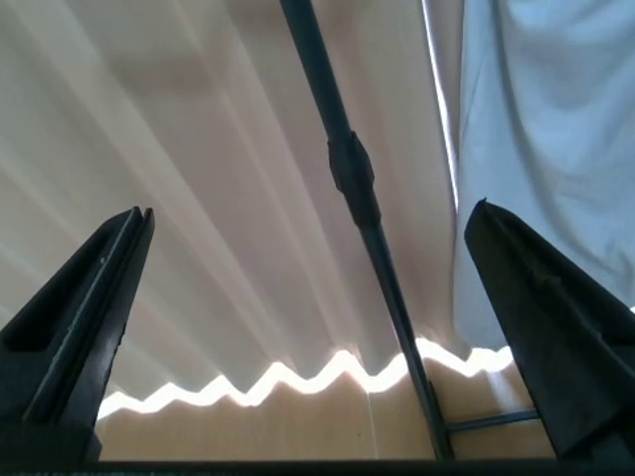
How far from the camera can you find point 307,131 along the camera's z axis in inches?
23.58

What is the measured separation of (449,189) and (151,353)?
78.8 cm

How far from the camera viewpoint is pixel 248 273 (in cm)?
81.3

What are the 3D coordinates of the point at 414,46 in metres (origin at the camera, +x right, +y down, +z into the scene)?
(0.113, -0.224, 0.515)

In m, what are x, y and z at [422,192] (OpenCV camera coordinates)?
(0.160, -0.071, 0.681)

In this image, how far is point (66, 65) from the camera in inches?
20.42

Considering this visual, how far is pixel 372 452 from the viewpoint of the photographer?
99.0 centimetres

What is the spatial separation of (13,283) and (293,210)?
23.78 inches

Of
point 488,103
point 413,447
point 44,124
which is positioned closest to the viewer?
point 488,103

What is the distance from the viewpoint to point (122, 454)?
117.3 cm

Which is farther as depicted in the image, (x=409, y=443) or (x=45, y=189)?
(x=409, y=443)

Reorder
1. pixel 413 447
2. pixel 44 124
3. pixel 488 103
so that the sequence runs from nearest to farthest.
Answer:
1. pixel 488 103
2. pixel 44 124
3. pixel 413 447

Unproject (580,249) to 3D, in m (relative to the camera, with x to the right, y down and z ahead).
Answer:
(0.296, 0.013, 0.515)

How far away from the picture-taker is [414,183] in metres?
0.669

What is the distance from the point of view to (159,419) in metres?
1.211

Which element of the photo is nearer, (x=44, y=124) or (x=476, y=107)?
(x=476, y=107)

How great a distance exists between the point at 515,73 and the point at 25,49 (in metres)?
0.554

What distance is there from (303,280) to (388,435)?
0.449 metres

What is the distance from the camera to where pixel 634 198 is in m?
0.461

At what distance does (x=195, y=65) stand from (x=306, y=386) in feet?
2.808

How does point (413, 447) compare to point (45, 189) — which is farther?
point (413, 447)

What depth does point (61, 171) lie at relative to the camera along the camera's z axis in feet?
2.072

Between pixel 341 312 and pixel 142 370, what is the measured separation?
582 millimetres
